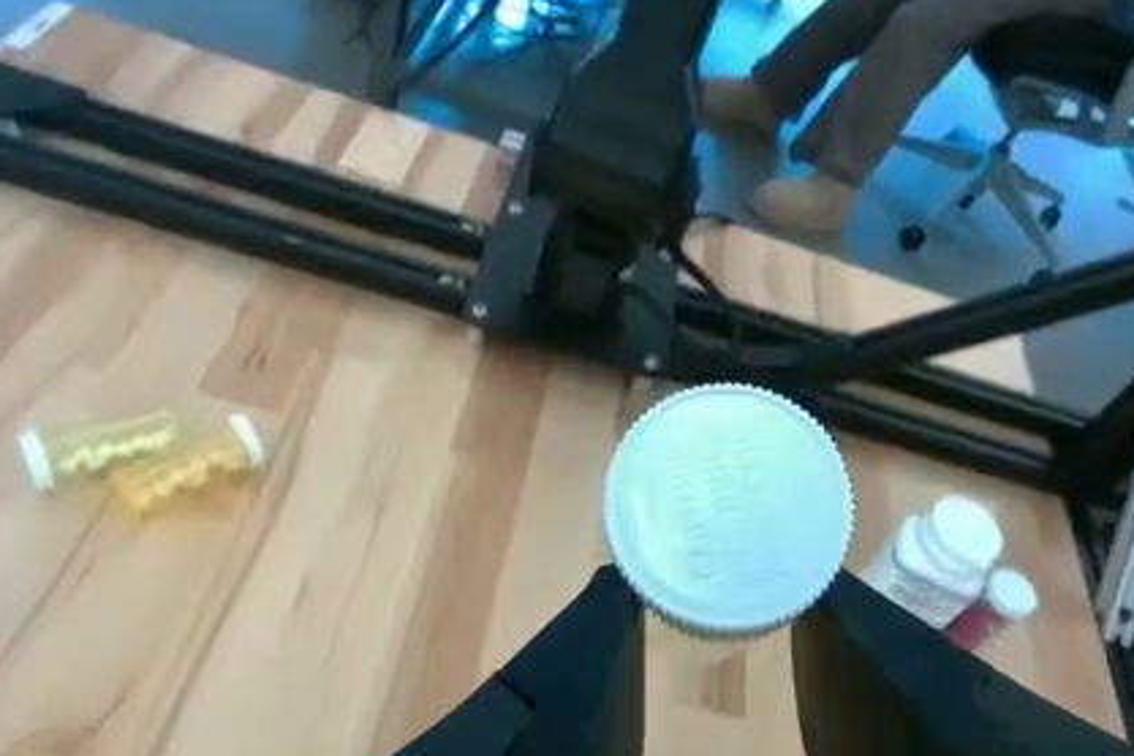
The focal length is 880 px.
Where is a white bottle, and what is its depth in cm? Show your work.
Location: (934, 564)
Edges: (900, 525), (983, 587)
Apparent size = sqrt((983 - 900)**2 + (587 - 525)**2) = 104 px
Physical size ~ 5.1 cm
Distance from the camera = focal length * physical size / apparent size = 880 * 5.1 / 104 = 43.2 cm
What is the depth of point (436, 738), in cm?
6.4
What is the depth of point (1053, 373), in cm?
218.9
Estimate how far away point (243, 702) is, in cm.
36.6
